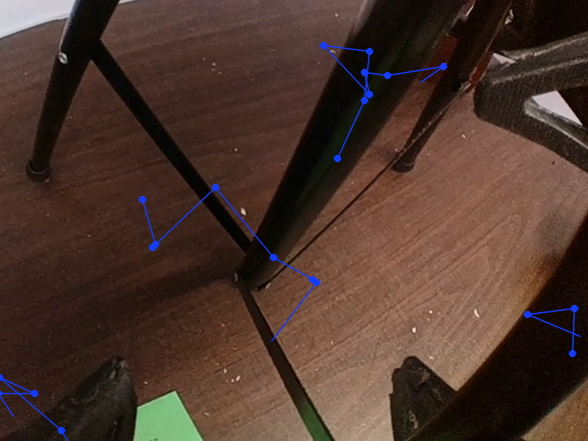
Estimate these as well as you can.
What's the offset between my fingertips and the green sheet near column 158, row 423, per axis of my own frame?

left 5.9 cm, down 10.6 cm, forward 4.1 cm

